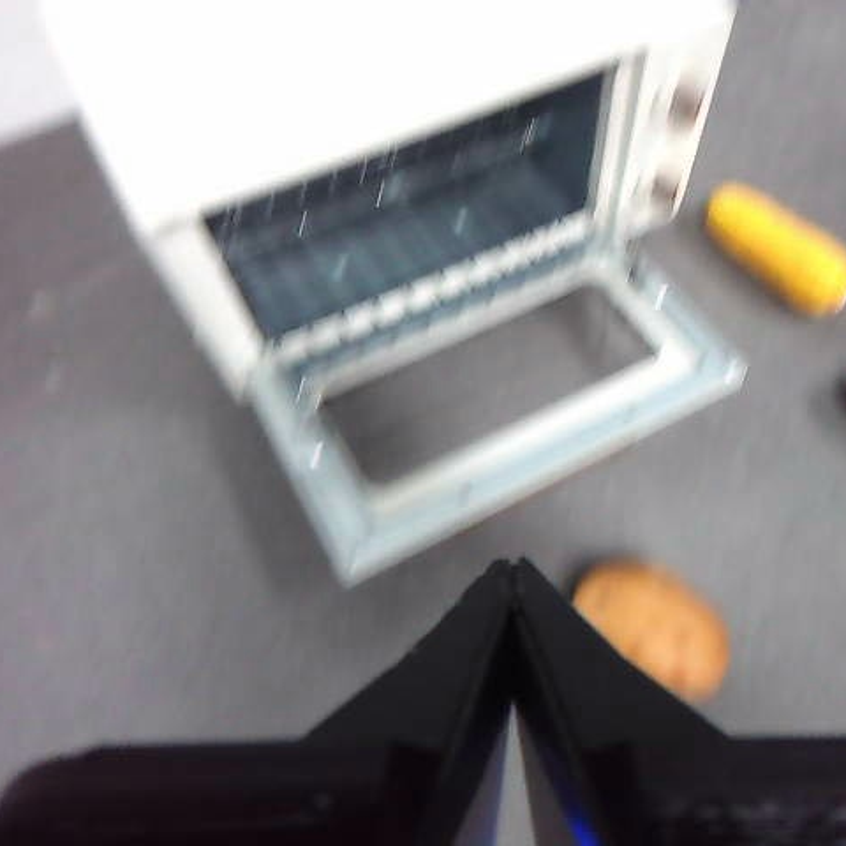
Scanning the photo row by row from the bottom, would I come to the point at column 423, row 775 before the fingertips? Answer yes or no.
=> Yes.
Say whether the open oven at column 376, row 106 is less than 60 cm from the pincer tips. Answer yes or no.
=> Yes
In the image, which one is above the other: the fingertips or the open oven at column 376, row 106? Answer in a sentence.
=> The open oven at column 376, row 106 appears above the fingertips in the image.
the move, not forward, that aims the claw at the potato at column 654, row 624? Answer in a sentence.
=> The planar move that aligns the end effector with the potato at column 654, row 624 is 8.1 cm right and 19.5 cm down.
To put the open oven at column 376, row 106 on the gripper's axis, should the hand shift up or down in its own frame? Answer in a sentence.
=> To aim directly at the open oven at column 376, row 106, the end effector must shift, in its own frame, up.
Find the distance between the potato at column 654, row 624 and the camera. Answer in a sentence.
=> The distance between the lens and the potato at column 654, row 624 is 45.5 cm.
